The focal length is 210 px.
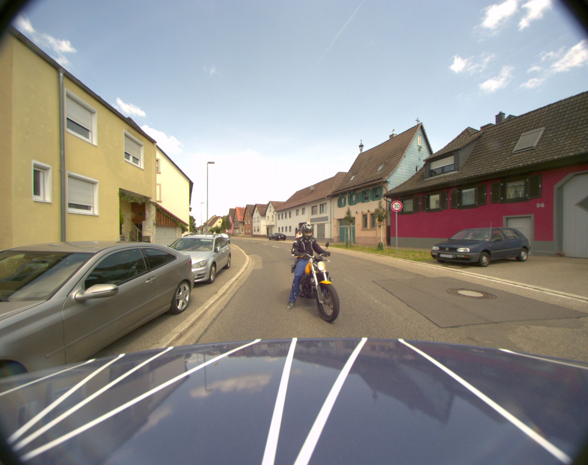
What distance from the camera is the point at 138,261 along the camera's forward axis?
3.19m

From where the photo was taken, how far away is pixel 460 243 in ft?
28.2

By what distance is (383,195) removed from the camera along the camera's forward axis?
19.1m

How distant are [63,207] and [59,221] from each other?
545 mm

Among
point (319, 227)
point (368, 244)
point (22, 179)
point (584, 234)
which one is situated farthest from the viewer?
point (319, 227)

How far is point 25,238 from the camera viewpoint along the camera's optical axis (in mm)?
5783

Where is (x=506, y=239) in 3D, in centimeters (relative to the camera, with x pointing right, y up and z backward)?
(941, -19, -917)

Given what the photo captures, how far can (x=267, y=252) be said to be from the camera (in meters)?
17.3

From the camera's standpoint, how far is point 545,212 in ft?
31.9

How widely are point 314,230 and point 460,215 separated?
2072cm

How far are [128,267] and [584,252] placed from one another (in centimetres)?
1593

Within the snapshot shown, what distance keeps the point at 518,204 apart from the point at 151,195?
778 inches

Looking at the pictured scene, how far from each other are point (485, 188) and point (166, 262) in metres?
15.9

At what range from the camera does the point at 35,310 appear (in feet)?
6.58

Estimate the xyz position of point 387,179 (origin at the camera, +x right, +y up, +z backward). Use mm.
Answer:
(8205, 4894, -18337)

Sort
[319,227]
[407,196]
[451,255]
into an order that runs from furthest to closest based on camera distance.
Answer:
[319,227], [407,196], [451,255]

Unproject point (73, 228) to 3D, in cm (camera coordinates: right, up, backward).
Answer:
(-772, 22, -720)

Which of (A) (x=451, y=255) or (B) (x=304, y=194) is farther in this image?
(B) (x=304, y=194)

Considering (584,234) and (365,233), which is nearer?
(584,234)

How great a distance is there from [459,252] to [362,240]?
13.9 meters

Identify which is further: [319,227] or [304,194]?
[304,194]

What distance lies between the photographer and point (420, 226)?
51.0ft

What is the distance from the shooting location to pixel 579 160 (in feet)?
27.8
